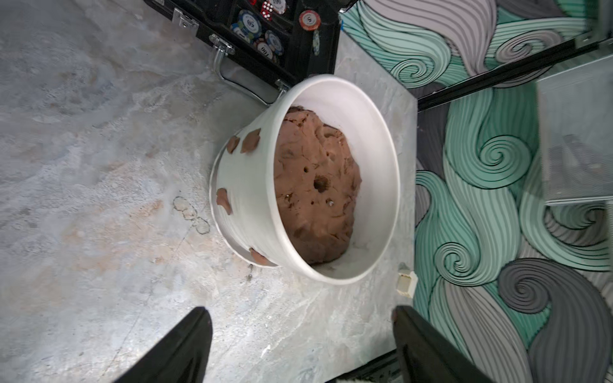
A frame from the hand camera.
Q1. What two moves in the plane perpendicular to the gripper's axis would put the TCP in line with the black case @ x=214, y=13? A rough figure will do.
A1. The in-plane displacement from the gripper axis to the black case @ x=214, y=13 amounts to 13 centimeters to the left and 17 centimeters up.

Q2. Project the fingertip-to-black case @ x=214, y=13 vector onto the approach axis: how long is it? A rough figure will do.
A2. For the fingertips to be even with the black case @ x=214, y=13, the arm must advance 32 centimeters.

